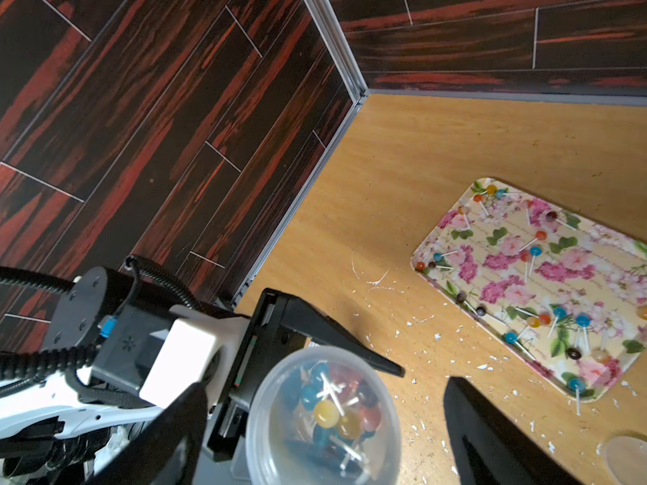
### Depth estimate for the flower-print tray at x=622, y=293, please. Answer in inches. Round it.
Its depth is about 14in.

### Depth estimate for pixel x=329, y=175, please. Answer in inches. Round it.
Its depth is about 29in.

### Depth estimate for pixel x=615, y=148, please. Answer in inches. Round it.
Its depth is about 17in.

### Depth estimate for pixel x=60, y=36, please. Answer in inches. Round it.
Its depth is about 16in.

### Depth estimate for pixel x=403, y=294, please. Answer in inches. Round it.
Its depth is about 20in.

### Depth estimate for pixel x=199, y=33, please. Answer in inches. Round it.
Its depth is about 21in.

